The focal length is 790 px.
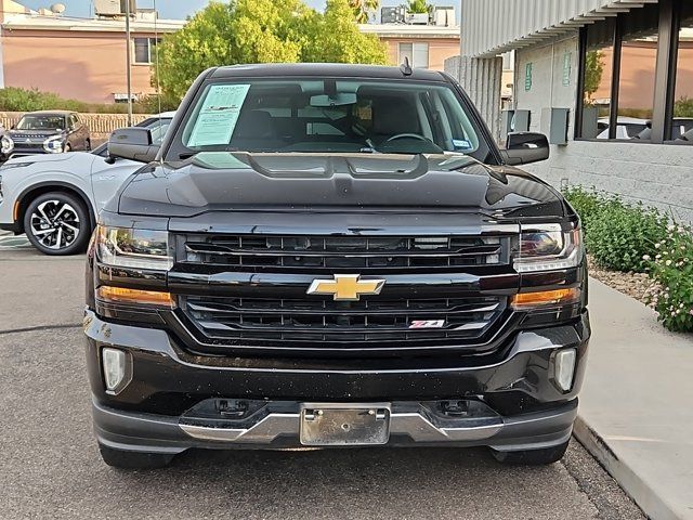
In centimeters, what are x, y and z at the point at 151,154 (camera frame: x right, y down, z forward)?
(-115, -62, 468)

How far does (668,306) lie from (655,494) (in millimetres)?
2651

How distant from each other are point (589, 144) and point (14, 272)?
7311 millimetres

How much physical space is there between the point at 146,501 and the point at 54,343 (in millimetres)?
2782

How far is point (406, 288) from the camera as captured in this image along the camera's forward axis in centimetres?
289

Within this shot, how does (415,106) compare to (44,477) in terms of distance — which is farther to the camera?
(415,106)

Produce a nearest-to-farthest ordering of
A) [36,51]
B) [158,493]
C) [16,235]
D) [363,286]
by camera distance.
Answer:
[363,286] → [158,493] → [16,235] → [36,51]

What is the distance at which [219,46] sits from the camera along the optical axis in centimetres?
3238

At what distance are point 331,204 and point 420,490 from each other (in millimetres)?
1396

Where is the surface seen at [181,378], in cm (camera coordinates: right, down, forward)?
(-60, 43, 290)

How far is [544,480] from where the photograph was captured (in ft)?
11.9

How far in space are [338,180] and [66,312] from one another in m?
4.35

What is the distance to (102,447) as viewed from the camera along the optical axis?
3314 millimetres

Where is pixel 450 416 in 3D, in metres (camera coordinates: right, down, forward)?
(0.39, 0.59, 2.99)

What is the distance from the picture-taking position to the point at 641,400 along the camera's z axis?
14.1 feet

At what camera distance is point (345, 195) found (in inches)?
119

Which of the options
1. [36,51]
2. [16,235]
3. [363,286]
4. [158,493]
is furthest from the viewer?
[36,51]

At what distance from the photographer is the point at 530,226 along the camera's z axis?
9.88 ft

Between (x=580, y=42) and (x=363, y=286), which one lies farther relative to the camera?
(x=580, y=42)

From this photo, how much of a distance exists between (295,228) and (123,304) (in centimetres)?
71

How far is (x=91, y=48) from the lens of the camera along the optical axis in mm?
40906

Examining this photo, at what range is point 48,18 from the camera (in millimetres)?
40938

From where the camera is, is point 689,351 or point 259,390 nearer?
point 259,390
